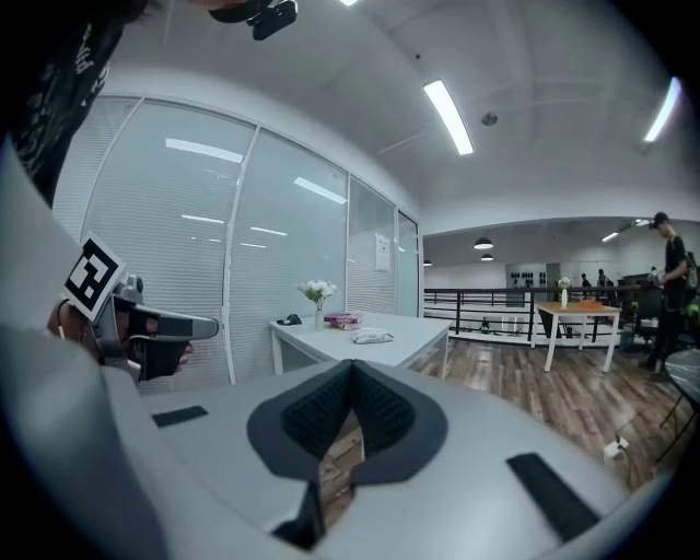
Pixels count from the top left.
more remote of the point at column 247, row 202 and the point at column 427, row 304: the point at column 427, row 304
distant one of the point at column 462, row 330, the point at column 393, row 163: the point at column 462, row 330
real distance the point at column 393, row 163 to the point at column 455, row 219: 1.6 metres
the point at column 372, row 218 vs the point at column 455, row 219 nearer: the point at column 372, row 218
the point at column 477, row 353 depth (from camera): 2.1 metres
